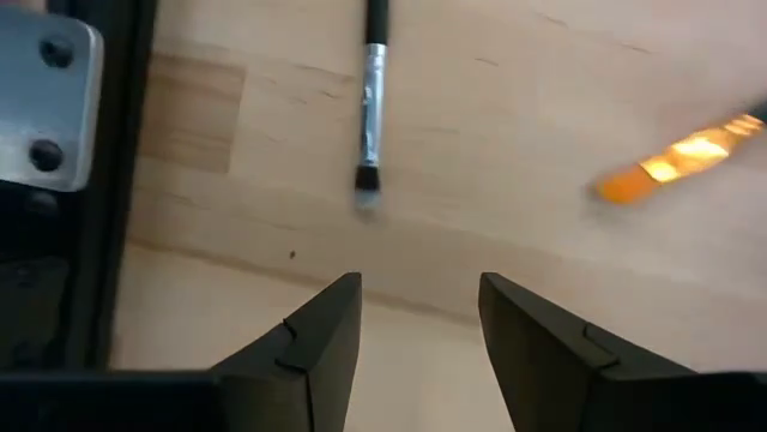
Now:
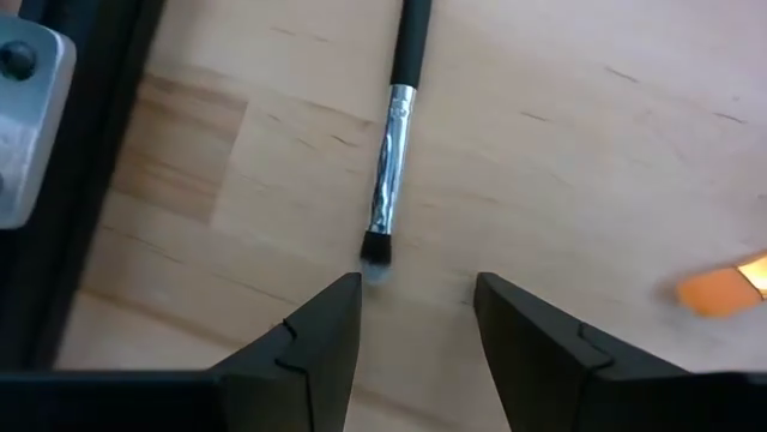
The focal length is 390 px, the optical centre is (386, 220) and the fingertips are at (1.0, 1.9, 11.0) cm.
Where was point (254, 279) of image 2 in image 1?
[270, 215]
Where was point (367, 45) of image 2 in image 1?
[341, 11]
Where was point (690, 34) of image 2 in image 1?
out of view
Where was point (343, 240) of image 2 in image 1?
[338, 175]
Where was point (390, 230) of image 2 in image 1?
[376, 163]
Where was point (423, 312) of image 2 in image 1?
[409, 226]
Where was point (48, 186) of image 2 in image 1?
[98, 151]
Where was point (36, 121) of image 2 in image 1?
[82, 101]
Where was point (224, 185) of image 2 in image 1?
[235, 140]
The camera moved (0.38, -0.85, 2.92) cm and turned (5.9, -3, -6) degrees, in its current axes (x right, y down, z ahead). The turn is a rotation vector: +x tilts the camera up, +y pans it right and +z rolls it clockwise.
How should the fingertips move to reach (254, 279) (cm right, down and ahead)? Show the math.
Match in image 1: (270, 215)
Lens distortion: small
Corrected for the turn = (270, 215) rotated by (-5.9, 3, 6) degrees = (291, 244)
Shift in x = 291 - 254 = 37 px
Pixels from centre = 291 - 386 = -95 px
Depth = (focal length * move right - pixels from centre * move ahead) / shift = (390 * 0.38 - (-95) * 2.92) / 37 = (148.2 - (-277.4)) / 37 = 425.6 / 37 = 11.5 cm
Right of the camera = (x - centre x) * depth / focal length = (254 - 386) * 11.5 / 390 = -3.9 cm
Down from the camera = (y - centre y) * depth / focal length = (279 - 220) * 11.5 / 390 = 1.7 cm
Offset = (right, down, depth) - fingertips = (-3.9, 1.7, 11.5) - (1.0, 1.9, 11.0) = (-4.9, -0.2, 0.5) cm
Would the fingertips close on that exact spot? maybe
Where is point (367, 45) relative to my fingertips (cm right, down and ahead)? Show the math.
Match in image 1: (341, 11)
Lens distortion: small
Corrected for the turn = (341, 11) rotated by (-5.9, 3, 6) degrees = (382, 58)
Shift in x = 382 - 367 = 15 px
Pixels from centre = 382 - 386 = -4 px
Depth = (focal length * move right - pixels from centre * move ahead) / shift = (390 * 0.38 - (-4) * 2.92) / 15 = (148.2 - (-11.68)) / 15 = 159.88 / 15 = 10.7 cm
Right of the camera = (x - centre x) * depth / focal length = (367 - 386) * 10.7 / 390 = -0.5 cm
Down from the camera = (y - centre y) * depth / focal length = (45 - 220) * 10.7 / 390 = -4.8 cm
Offset = (right, down, depth) - fingertips = (-0.5, -4.8, 10.7) - (1.0, 1.9, 11.0) = (-1.5, -6.7, -0.3) cm
Would the fingertips close on that exact spot? no
